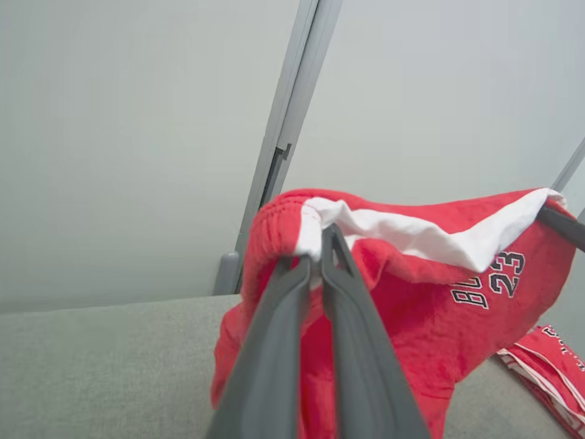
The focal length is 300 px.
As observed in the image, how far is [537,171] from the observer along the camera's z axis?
91.4cm

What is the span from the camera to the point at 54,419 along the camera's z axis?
234mm

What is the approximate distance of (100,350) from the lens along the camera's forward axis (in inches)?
11.62

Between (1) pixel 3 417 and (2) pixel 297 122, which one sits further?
(2) pixel 297 122

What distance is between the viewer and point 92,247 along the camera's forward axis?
558 millimetres

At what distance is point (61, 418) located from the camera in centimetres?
23.5

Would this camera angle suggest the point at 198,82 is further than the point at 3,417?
Yes

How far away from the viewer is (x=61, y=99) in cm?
42.9

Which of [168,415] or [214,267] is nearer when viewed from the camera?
[168,415]

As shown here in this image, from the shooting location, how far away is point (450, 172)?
771 mm

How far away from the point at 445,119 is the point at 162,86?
600 mm

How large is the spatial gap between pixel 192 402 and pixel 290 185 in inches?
17.01

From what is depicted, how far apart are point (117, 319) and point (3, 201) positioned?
31.5 centimetres

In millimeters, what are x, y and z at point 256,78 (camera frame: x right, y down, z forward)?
(-59, -235, 496)

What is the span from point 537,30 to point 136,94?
0.864 m

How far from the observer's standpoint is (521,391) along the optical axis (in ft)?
1.270

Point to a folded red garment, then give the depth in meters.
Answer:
(568, 383), 0.385 meters

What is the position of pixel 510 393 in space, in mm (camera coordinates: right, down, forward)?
(298, 239, 376)
